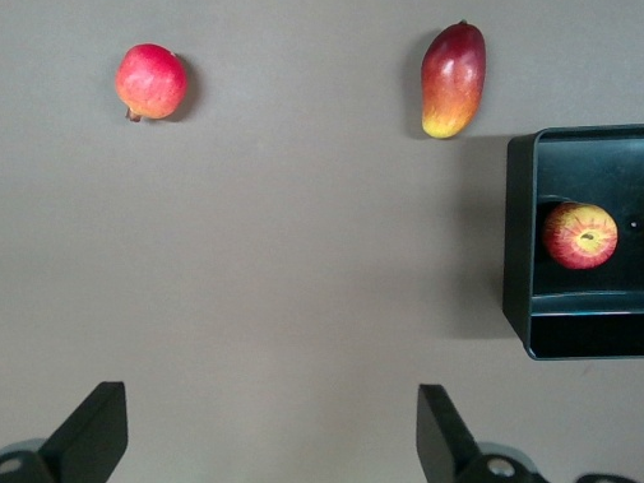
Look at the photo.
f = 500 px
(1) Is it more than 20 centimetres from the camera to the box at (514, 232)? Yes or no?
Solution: Yes
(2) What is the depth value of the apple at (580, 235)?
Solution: 53.9 centimetres
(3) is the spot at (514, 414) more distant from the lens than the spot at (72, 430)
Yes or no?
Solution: Yes
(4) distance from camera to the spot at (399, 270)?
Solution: 62.2 centimetres
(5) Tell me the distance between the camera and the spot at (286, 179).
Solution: 59.8 centimetres
